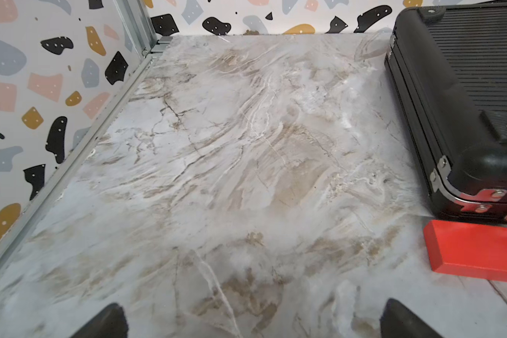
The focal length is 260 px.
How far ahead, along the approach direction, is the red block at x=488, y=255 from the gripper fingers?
about 5.4 cm
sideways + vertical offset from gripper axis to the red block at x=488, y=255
right 14.2 cm / down 2.6 cm
